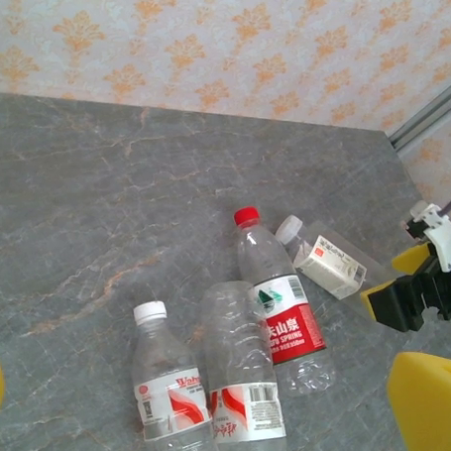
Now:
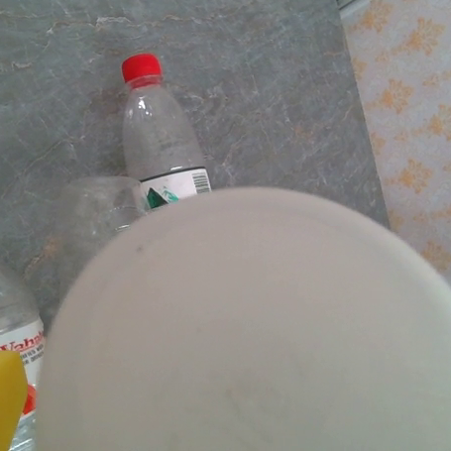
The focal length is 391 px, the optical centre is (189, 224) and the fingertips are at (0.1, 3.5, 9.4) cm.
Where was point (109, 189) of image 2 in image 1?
[234, 291]
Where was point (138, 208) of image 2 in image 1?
[254, 302]
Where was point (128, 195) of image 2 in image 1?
[246, 293]
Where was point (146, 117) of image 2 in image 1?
[252, 245]
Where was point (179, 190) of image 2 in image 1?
[280, 290]
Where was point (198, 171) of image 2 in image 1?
[292, 277]
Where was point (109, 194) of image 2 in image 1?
[234, 293]
